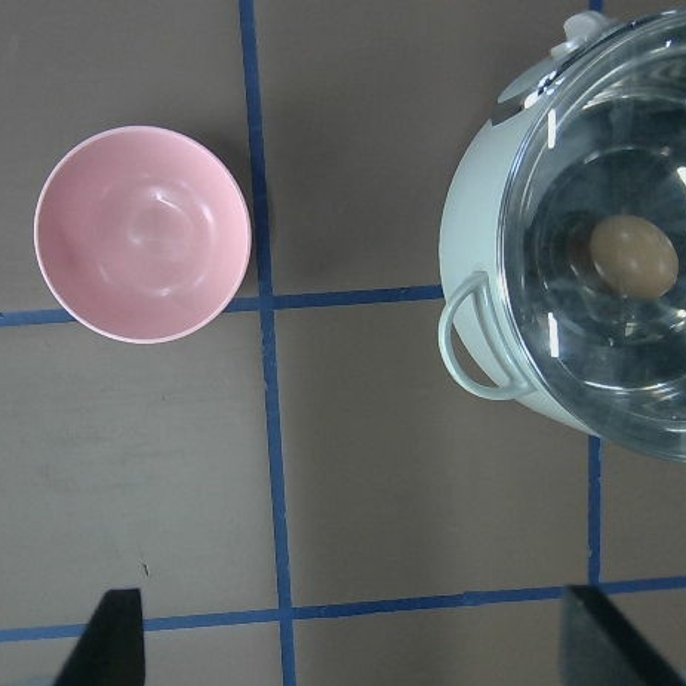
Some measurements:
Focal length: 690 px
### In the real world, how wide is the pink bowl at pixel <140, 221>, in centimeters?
13

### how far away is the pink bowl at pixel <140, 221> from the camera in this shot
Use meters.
0.47

